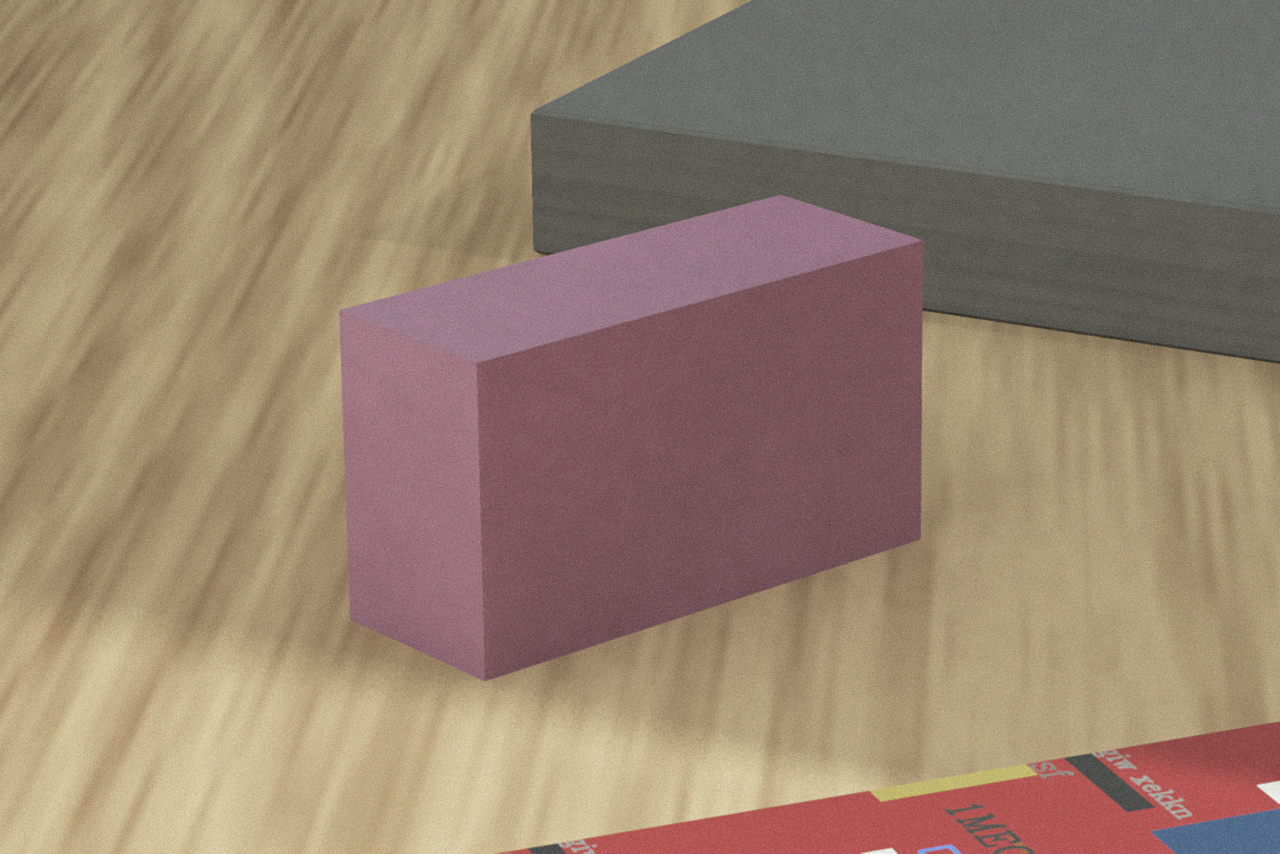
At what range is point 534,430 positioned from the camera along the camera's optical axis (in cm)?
68.2

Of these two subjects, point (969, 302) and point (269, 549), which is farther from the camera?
point (969, 302)

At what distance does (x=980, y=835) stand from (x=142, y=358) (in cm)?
26.0

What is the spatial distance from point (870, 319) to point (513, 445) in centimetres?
6.8

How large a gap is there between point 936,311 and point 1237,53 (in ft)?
0.32

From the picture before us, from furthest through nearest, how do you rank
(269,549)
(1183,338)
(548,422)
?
1. (1183,338)
2. (269,549)
3. (548,422)

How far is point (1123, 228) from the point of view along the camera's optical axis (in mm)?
821

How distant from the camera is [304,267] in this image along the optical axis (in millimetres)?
874

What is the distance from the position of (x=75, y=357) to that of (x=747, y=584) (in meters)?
0.16

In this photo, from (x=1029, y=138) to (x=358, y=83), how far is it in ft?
0.63

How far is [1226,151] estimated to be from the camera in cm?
83.9

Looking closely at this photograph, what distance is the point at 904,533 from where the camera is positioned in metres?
0.74

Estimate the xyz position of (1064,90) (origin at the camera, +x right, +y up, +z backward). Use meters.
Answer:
(0.077, 0.061, -0.877)

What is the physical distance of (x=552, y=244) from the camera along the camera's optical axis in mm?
876

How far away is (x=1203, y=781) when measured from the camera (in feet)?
2.05

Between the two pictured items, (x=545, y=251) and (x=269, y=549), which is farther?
(x=545, y=251)

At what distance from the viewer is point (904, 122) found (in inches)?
33.81

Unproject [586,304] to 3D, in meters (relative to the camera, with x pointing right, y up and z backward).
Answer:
(-0.008, 0.018, -0.696)

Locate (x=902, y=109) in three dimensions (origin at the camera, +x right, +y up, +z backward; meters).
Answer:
(0.047, 0.057, -0.867)

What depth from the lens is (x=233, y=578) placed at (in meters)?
0.73

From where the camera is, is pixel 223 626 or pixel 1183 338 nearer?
pixel 223 626

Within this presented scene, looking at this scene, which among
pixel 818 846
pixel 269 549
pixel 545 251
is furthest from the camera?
pixel 545 251

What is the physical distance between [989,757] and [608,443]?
75mm
